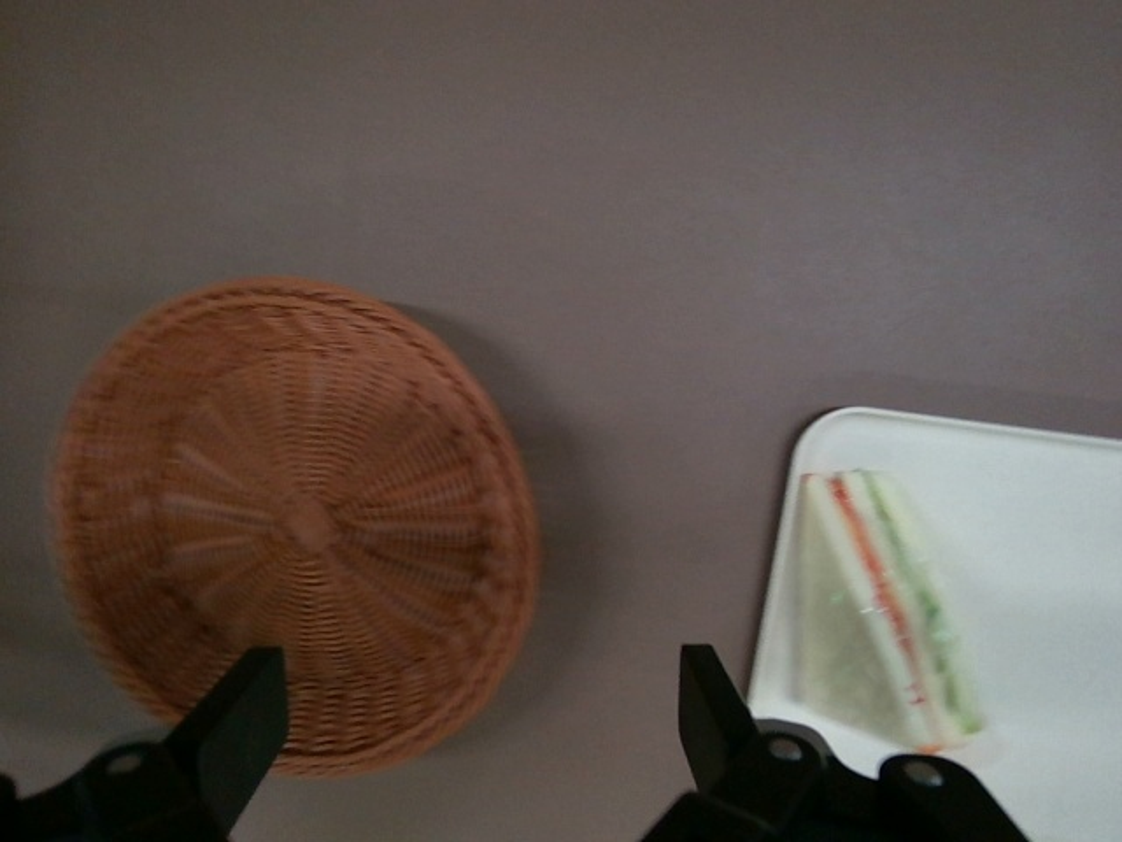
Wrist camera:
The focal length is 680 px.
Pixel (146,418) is 1.1 inches above the table.
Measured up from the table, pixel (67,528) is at 2.1 inches.
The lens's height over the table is 15.9 inches.
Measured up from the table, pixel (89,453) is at 1.8 inches.
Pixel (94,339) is 0.0 inches above the table.
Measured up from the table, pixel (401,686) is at 1.0 inches.
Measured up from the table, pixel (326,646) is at 0.6 inches.
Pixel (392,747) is 2.2 inches above the table.
